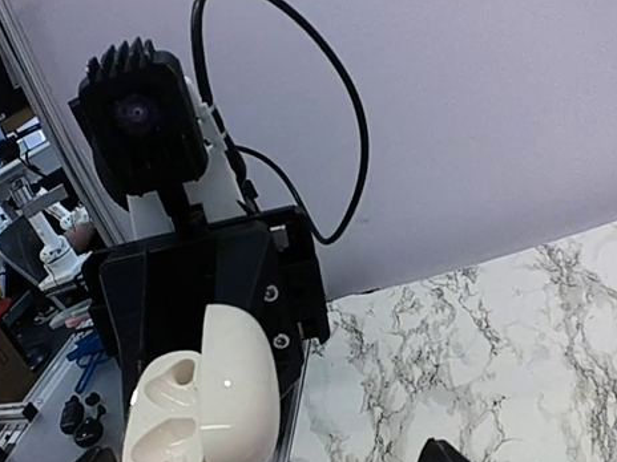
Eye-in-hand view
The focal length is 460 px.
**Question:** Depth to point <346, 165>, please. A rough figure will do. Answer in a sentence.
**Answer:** Point <346, 165> is at a depth of 65 centimeters.

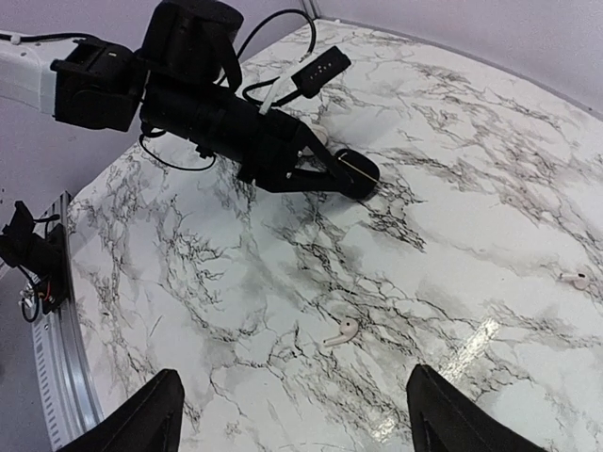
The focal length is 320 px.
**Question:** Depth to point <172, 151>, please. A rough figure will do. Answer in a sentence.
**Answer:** Point <172, 151> is at a depth of 52 centimeters.

